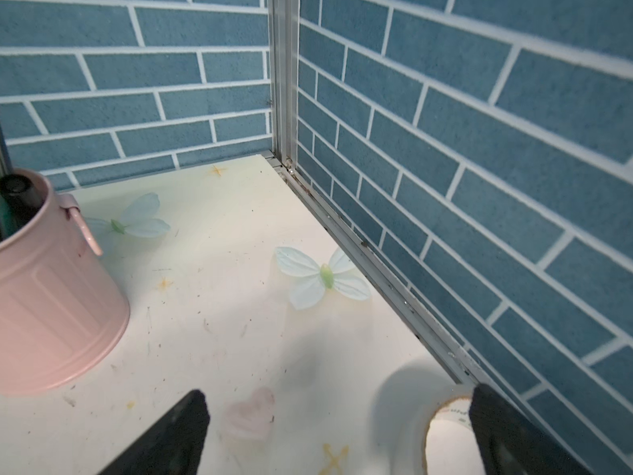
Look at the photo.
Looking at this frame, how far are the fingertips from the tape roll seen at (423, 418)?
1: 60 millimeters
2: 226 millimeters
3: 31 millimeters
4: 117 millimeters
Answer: 4: 117 millimeters
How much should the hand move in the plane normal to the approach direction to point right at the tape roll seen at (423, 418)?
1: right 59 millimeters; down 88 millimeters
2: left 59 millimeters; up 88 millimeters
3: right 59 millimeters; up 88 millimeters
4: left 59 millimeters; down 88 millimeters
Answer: 1: right 59 millimeters; down 88 millimeters
